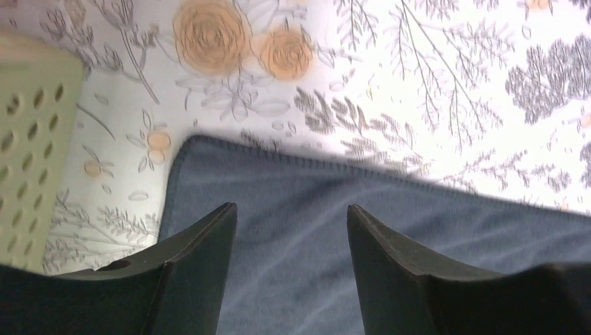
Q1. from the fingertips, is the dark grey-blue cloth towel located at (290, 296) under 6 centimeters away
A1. No.

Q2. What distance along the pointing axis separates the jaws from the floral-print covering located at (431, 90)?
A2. The forward distance from the fingertips along the approach axis to the floral-print covering located at (431, 90) is 0.080 meters.

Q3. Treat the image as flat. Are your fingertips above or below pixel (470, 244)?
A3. The fingertips appear above pixel (470, 244) in the image.

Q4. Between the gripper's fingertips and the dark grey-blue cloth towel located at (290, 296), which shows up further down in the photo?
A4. The dark grey-blue cloth towel located at (290, 296) is further down in the photo.

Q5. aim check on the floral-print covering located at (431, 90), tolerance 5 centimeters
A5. No.

